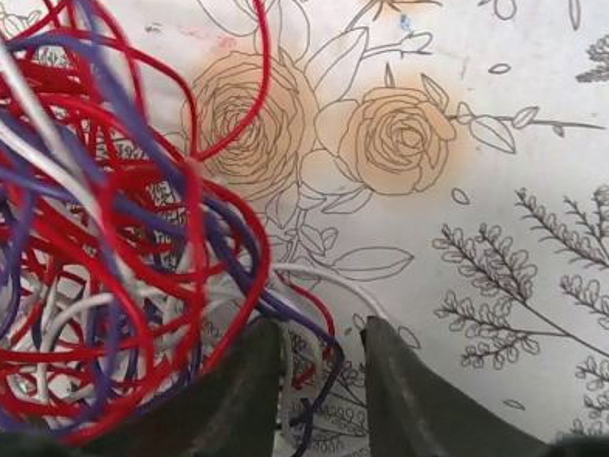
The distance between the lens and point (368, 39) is 5.8 inches.
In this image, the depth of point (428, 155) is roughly 5.7 inches.
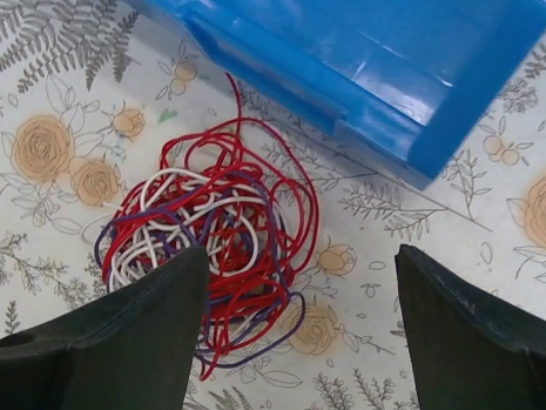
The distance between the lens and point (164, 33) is 10.4 inches.
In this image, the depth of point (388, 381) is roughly 9.2 inches.
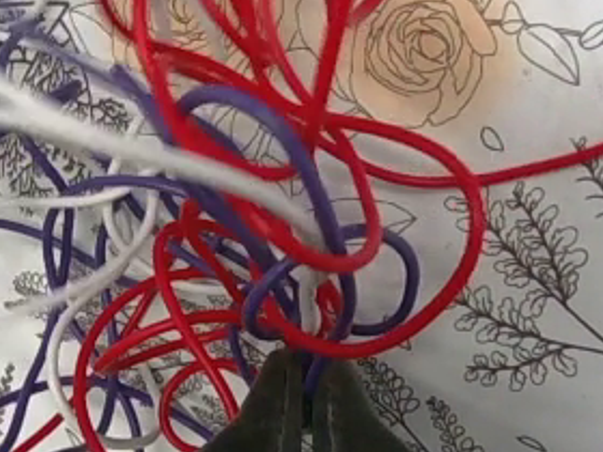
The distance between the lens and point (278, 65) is 5.8 inches.
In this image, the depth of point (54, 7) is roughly 6.6 inches.
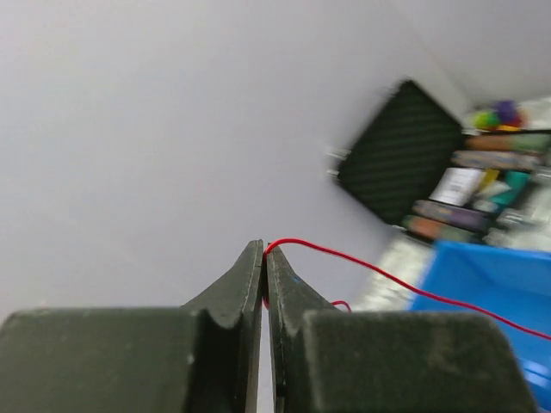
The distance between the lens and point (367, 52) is 30.9 inches.
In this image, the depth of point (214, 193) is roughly 27.0 inches.
